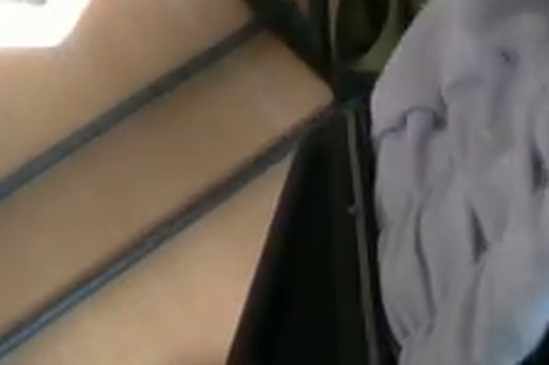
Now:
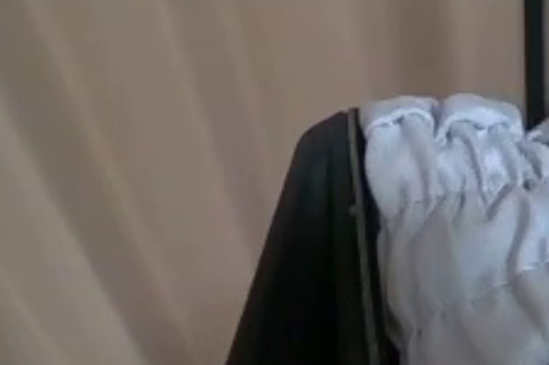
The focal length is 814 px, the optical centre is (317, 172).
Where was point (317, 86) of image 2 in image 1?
out of view
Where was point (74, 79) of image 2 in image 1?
out of view
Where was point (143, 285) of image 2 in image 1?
out of view
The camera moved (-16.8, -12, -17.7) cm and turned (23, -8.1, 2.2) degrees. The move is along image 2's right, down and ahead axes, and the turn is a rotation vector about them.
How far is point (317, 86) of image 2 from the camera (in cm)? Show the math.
Same point in image 1: out of view, so can't triangulate
Depth by eye ≈ 105.1 cm
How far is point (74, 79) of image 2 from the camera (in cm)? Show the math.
Same point in image 1: out of view, so can't triangulate
Depth by eye ≈ 87.5 cm
